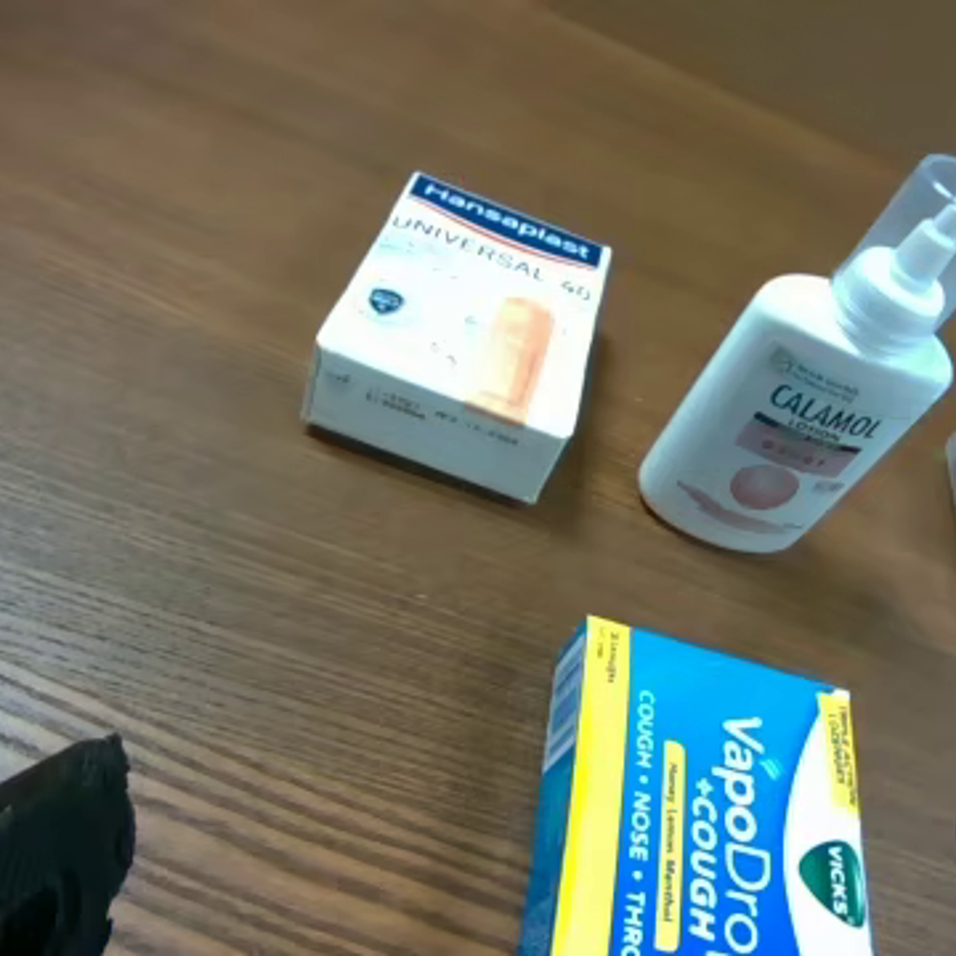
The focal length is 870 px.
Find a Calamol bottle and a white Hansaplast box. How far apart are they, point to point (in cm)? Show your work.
Calamol bottle: at (824, 375), depth ~ 23.9 cm
White Hansaplast box: at (452, 346), depth ~ 26.3 cm
Difference across the image ~ 10.6 cm
Depth difference = 26.3 - 23.9 = 2.4 cm
Straight-line distance = sqrt(difference across the image**2 + depth difference**2) = sqrt(10.6**2 + 2.4**2) = 10.9 cm
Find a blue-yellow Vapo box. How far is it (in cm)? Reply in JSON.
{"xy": [699, 821], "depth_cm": 20.3}
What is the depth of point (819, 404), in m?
0.246
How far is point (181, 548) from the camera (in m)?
0.236
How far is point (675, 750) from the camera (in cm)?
21.4
